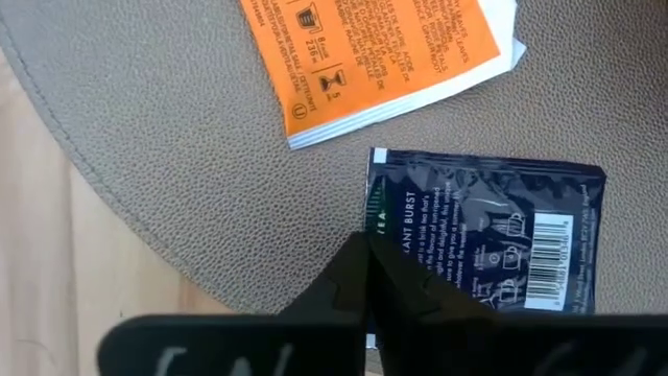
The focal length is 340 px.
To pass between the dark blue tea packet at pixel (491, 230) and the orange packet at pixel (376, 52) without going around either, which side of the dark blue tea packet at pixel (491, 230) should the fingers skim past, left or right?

left

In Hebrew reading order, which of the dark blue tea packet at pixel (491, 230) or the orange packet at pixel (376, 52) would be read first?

the dark blue tea packet

